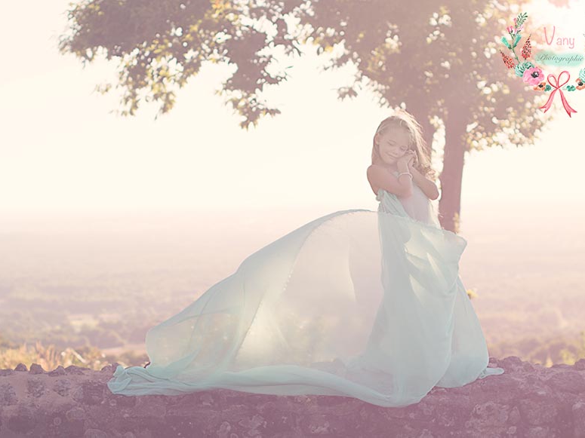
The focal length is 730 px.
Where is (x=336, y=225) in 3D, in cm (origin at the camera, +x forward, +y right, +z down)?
(634, 38, 6)

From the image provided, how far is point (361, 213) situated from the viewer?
638 centimetres

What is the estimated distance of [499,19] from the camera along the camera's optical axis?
13.0 m

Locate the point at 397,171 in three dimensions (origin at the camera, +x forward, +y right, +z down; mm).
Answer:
(6426, 917, -415)

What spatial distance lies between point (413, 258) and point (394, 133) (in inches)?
42.8

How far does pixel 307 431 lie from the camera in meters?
5.87

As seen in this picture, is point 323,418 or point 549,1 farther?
point 549,1

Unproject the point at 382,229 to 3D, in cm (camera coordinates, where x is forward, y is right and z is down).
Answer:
(627, 77, 9)

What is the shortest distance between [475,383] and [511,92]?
7.83 metres

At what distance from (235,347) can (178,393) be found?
0.62 metres

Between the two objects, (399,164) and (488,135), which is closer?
(399,164)

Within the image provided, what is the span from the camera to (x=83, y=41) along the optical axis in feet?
39.3

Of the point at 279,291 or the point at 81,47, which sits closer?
the point at 279,291

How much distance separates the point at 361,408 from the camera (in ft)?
19.4

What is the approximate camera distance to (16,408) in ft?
19.7

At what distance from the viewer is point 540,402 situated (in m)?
6.09

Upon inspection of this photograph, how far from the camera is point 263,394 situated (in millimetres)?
6046

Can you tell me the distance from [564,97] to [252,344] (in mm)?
7656

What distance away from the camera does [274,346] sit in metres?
6.03

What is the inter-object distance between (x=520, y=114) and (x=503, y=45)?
4.39ft

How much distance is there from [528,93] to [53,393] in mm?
9727
